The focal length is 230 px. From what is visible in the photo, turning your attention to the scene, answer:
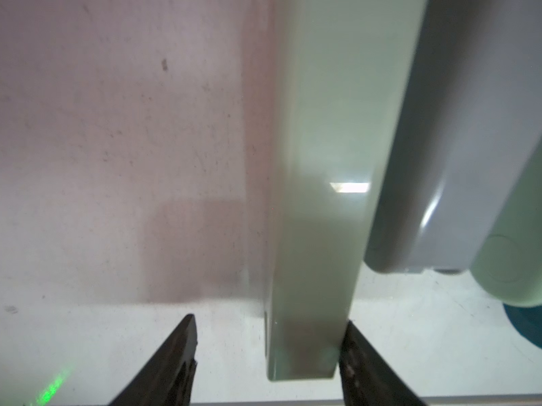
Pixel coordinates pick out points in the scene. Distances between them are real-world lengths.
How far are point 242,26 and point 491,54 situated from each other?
0.062m

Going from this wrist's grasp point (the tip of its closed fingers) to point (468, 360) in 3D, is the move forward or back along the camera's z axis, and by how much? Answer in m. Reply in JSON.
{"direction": "forward", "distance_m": 0.042}

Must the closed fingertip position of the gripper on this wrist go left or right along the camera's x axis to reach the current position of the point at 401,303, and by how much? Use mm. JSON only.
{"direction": "right", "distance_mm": 69}

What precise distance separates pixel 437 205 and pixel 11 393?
0.225 m

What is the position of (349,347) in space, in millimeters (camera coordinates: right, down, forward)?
(28, 48, 83)

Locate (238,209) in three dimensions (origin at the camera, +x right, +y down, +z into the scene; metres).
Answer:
(-0.013, 0.002, 0.091)

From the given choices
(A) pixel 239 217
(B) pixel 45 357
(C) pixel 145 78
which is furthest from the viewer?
(B) pixel 45 357

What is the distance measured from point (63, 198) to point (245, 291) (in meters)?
0.082

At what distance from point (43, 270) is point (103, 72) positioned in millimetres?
85

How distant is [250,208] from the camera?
0.091 m

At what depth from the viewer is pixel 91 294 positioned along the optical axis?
0.102 m

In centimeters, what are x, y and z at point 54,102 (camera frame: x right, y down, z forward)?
(-7.1, -3.1, 7.1)

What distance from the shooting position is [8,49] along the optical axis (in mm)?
65

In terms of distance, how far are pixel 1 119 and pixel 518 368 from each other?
27.7 centimetres

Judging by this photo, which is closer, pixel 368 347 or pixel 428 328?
pixel 368 347

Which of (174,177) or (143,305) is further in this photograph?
(143,305)

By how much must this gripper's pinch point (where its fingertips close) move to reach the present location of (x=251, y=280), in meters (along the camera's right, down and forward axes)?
(-0.005, -0.015, 0.009)

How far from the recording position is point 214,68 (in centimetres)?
7.2

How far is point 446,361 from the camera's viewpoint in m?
0.137

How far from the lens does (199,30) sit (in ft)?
0.221

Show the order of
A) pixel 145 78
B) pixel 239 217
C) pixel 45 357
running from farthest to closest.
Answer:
pixel 45 357 > pixel 239 217 > pixel 145 78

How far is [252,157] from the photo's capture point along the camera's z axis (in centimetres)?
8.4

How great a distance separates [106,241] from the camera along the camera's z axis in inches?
3.62

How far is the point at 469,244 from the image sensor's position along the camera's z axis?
69 millimetres

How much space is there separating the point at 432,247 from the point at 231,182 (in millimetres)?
68

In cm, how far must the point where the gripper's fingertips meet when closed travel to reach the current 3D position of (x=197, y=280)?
3.5

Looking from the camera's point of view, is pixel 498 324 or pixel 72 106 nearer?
pixel 72 106
